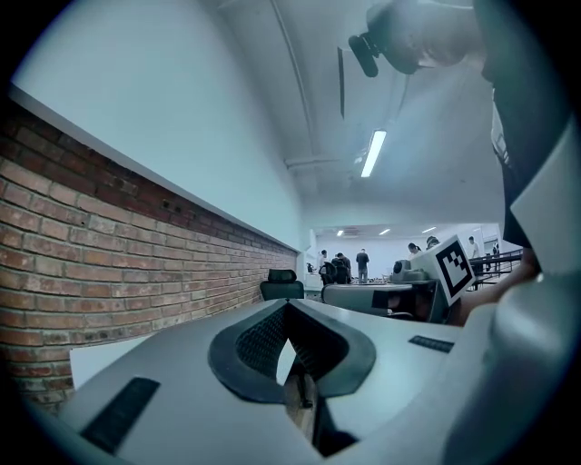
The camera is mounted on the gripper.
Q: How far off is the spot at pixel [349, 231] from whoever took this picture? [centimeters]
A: 486.6
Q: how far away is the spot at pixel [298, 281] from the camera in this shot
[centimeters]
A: 154.9
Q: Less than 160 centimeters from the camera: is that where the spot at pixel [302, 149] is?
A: No.
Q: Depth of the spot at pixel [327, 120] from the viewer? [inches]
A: 66.1
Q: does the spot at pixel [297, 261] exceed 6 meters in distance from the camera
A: No.
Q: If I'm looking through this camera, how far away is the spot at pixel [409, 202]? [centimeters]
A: 294.5
